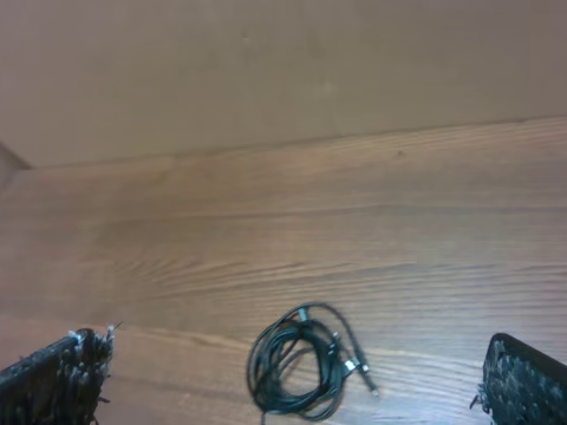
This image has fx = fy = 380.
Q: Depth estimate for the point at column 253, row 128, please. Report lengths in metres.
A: 0.734 m
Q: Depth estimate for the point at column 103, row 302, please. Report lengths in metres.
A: 0.674 m
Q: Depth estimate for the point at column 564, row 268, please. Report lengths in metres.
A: 0.454 m
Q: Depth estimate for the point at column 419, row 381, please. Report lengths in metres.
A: 0.442 m
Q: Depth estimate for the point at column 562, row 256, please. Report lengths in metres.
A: 0.462 m
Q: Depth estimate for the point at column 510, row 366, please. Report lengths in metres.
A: 0.080 m
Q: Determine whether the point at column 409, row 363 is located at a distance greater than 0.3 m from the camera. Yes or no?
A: yes
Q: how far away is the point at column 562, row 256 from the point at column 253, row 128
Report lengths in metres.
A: 0.536 m
